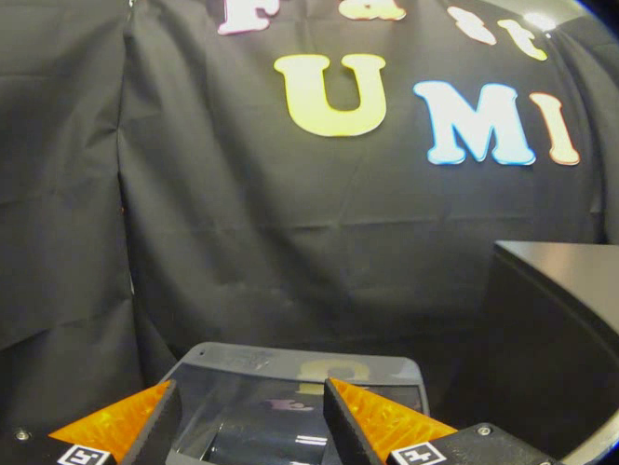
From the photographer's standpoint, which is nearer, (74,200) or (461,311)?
(74,200)

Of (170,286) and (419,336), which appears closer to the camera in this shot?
(170,286)

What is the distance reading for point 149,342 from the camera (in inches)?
29.50

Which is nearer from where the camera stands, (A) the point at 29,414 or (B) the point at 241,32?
(A) the point at 29,414

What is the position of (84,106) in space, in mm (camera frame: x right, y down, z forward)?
(-560, -402, 570)

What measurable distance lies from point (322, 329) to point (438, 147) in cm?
69.9

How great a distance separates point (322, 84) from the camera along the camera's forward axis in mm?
794

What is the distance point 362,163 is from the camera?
0.82 meters

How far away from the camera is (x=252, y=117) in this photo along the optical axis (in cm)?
77.8

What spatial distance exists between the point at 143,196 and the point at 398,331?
2.805ft

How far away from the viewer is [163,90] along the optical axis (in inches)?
27.61

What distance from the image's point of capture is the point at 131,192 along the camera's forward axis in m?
0.70

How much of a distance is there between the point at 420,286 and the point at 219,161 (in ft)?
2.27

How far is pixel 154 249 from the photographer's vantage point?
0.73m

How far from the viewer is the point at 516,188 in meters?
0.77

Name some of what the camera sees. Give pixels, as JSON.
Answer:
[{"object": "washing machine", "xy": [288, 451]}, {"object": "dark box", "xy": [571, 339]}]

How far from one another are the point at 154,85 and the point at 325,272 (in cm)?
78.2

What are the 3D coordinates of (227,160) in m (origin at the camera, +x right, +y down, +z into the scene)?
(-0.215, -0.226, 0.785)
